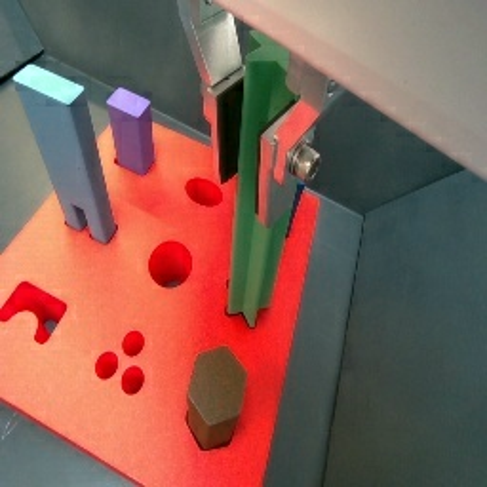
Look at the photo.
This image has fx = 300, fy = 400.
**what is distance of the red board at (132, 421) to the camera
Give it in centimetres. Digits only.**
19.0

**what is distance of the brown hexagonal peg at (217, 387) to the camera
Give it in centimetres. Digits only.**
15.7

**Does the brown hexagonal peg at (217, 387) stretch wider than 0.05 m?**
No.

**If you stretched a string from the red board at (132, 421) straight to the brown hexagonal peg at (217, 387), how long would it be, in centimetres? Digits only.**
7.3

